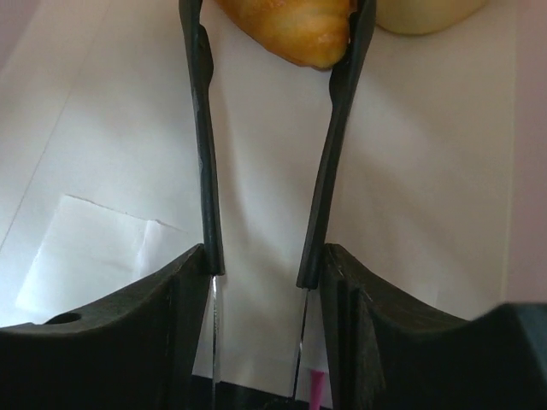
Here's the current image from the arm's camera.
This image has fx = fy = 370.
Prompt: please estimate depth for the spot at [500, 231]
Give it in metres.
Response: 0.148 m

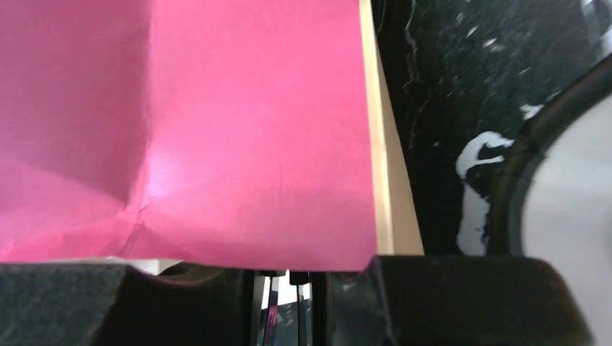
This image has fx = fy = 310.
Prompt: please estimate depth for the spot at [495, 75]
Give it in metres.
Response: 0.099 m

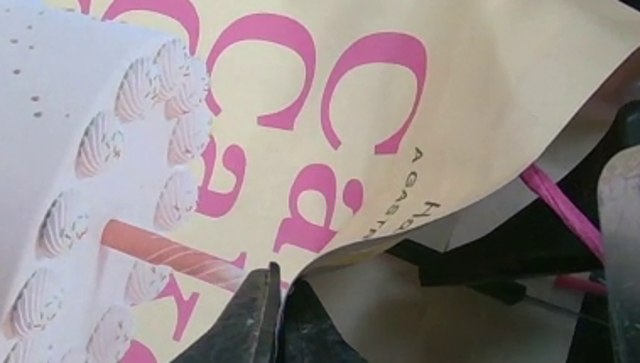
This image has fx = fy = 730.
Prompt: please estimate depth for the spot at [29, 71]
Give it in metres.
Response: 0.146 m

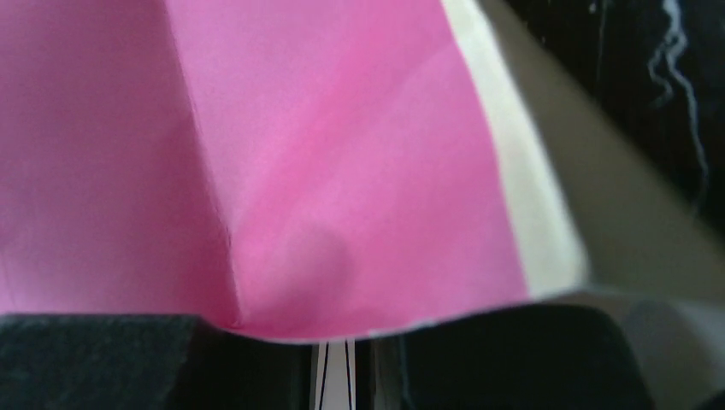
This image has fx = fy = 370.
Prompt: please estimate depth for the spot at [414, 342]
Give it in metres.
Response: 0.033 m

